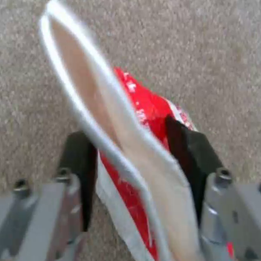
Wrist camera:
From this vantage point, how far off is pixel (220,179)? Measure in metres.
About 0.088 metres from the camera.

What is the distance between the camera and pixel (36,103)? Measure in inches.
5.5 inches from the camera.

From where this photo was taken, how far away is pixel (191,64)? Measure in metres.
Estimated at 0.171 metres.

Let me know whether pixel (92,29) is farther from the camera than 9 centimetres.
yes

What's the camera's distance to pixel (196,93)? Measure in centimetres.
About 16.9 centimetres from the camera.

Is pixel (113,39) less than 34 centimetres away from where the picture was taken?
yes

